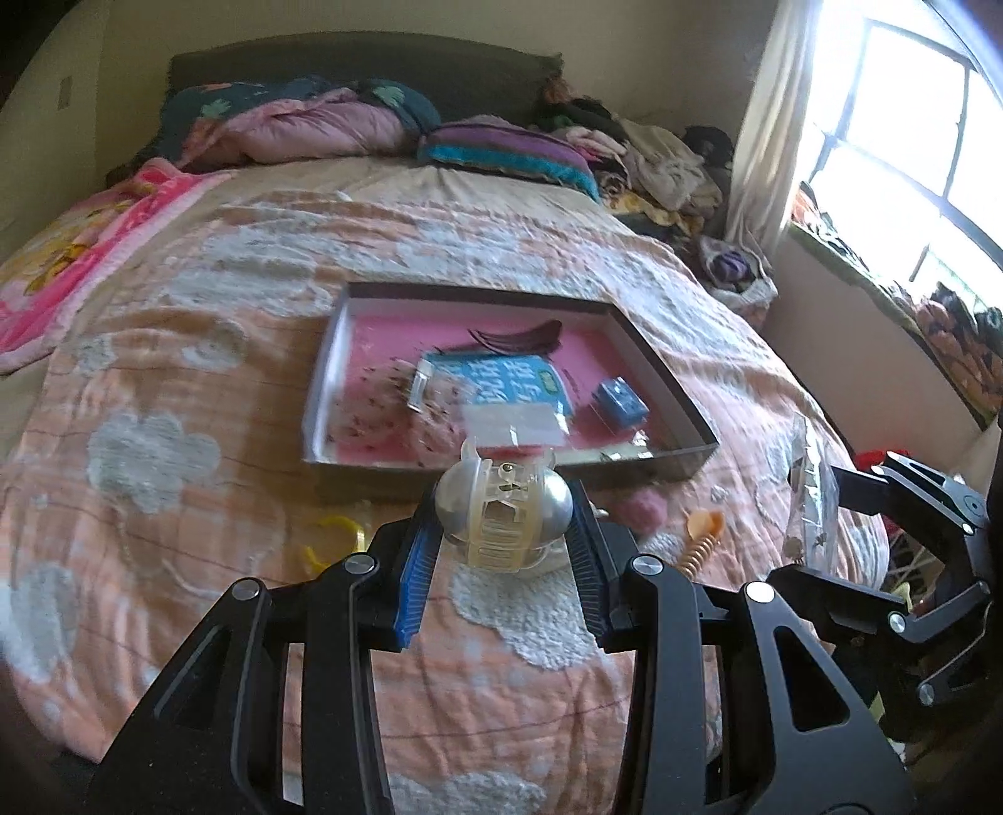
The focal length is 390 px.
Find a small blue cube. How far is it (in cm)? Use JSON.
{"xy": [620, 400], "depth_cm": 31.4}
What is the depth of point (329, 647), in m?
0.05
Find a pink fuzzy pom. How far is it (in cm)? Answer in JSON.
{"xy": [642, 504], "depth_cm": 24.1}
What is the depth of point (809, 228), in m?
1.35
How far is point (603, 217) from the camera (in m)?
0.94
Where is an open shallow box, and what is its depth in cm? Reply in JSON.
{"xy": [664, 389], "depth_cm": 35.0}
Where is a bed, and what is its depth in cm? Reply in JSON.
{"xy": [189, 389], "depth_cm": 24.6}
